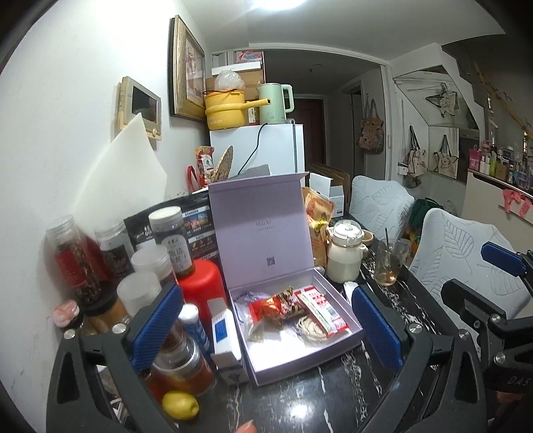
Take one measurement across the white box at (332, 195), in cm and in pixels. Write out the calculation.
Actual size ≈ 22.4 cm
Edge pixels: (315, 173), (343, 209)
Size in the image = √((343 - 315)² + (209 - 173)²) = 46 px
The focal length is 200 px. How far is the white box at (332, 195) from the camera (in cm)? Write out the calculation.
Depth = focal length · actual size / size in the image = 200 · 22.4 / 46 = 97.4 cm
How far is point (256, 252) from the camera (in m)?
0.46
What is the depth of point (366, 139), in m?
2.01
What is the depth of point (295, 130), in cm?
101.5
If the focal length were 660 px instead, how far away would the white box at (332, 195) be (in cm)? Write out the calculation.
Depth = focal length · actual size / size in the image = 660 · 22.4 / 46 = 321.4 cm
